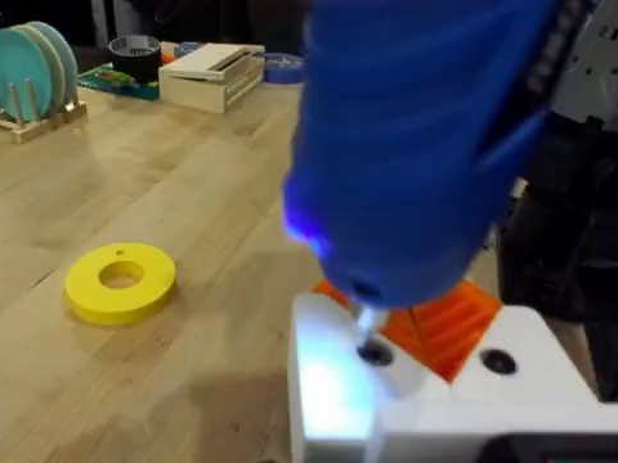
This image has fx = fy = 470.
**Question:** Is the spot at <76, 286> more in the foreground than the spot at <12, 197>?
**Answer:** Yes

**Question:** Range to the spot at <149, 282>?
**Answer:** Maybe 38.1 centimeters.

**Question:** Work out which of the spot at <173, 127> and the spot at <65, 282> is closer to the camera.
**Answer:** The spot at <65, 282> is nearer.

